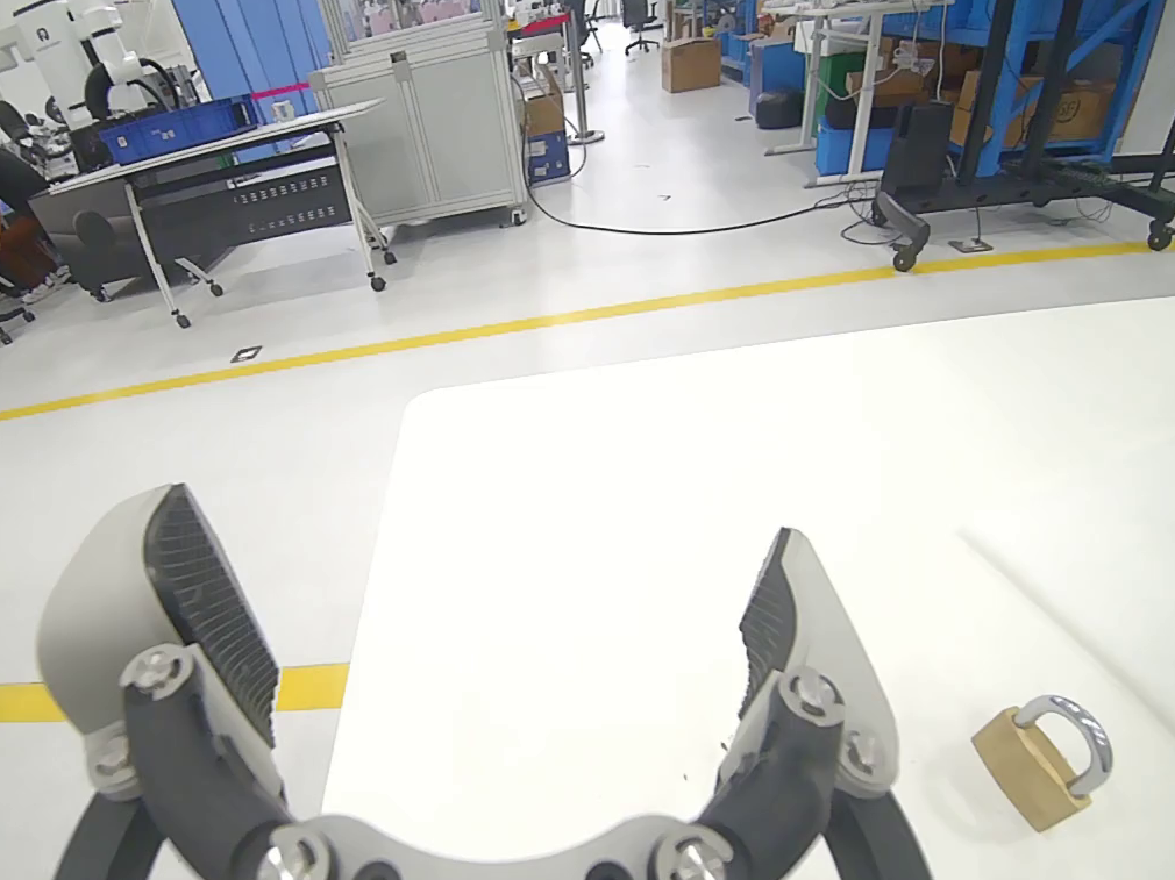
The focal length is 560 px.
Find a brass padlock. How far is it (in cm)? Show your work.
Location: (1025, 763)
Endpoints: (1019, 709), (1084, 807)
Span in pixels = sqrt((1084 - 1019)^2 + (807 - 709)^2) = 118 px
Physical span ≈ 4.4 cm
Depth = focal length * physical span / span in pixels = 560 * 4.4 / 118 = 20.9 cm
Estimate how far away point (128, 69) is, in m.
3.039
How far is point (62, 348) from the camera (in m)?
3.014
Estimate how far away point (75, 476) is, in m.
1.985
